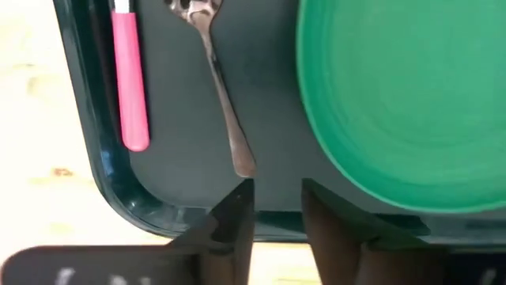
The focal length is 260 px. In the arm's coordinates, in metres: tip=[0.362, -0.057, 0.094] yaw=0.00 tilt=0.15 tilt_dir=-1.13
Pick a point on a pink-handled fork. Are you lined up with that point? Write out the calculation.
Pink-handled fork: at (130, 88)
Going straight down, the gripper lands at: (260, 108)
Error right in the picture ≈ -0.093 m
Error up in the picture ≈ 0.020 m
Picture right, in the arm's axes = (cos(yaw), sin(yaw)) = (cos(0.00), sin(0.00)) = (1.000, 0.000)
Picture up, in the arm's axes = (-sin(yaw), cos(yaw)) = (0.000, 1.000)
Move = error right × picture right + error up × picture up = -0.093 × (1.000, 0.000) + 0.020 × (0.000, 1.000) = (-0.093, 0.020) m
New position = tip + move = (0.362, -0.057) + (-0.093, 0.020) = (0.269, -0.037) m
Length of the move = √((-0.093)² + 0.020²) = 0.095 m
Lined up (within 0.02 m)? 0.095 ≥ 0.02, so no
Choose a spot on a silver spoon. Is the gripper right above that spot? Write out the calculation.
Silver spoon: at (240, 153)
Going straight down, the gripper lands at: (260, 108)
Error right in the picture ≈ -0.017 m
Error up in the picture ≈ -0.040 m
Picture right, in the arm's axes = (cos(yaw), sin(yaw)) = (cos(0.00), sin(0.00)) = (1.000, 0.000)
Picture up, in the arm's axes = (-sin(yaw), cos(yaw)) = (0.000, 1.000)
Move = error right × picture right + error up × picture up = -0.017 × (1.000, 0.000) + (-0.040) × (0.000, 1.000) = (-0.017, -0.040) m
New position = tip + move = (0.362, -0.057) + (-0.017, -0.040) = (0.345, -0.097) m
Length of the move = √((-0.017)² + (-0.040)²) = 0.043 m
Lined up (within 0.02 m)? 0.043 ≥ 0.02, so no
